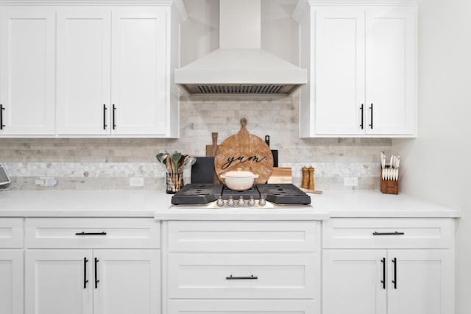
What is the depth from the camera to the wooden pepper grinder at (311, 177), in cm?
243.9
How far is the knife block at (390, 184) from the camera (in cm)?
227.5
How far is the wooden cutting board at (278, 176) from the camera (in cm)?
242.8
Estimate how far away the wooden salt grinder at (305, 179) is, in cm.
244.7
